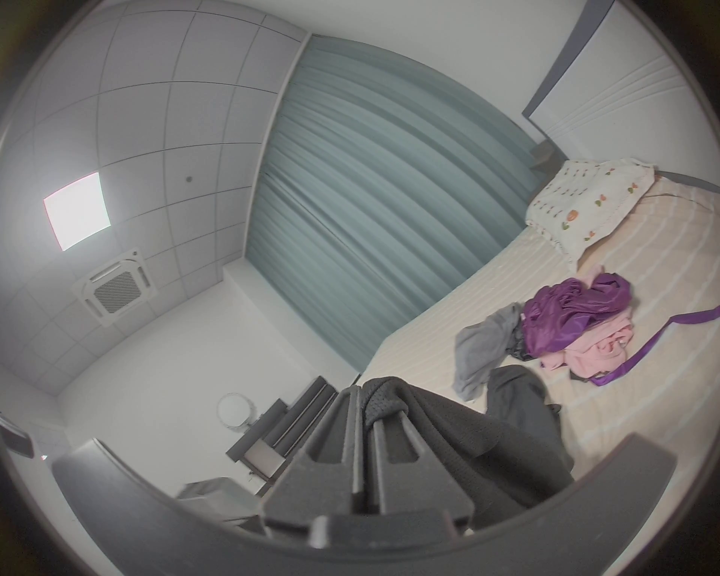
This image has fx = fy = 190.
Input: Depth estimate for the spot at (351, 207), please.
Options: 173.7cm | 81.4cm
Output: 173.7cm
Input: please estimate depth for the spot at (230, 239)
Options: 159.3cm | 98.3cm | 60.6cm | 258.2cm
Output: 258.2cm
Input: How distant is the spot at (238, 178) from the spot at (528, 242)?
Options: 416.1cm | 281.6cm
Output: 281.6cm
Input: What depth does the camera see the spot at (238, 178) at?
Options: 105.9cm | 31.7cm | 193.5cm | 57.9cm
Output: 193.5cm
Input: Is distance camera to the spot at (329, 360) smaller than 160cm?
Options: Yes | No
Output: No
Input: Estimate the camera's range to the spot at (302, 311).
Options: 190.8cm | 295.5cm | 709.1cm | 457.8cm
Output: 295.5cm
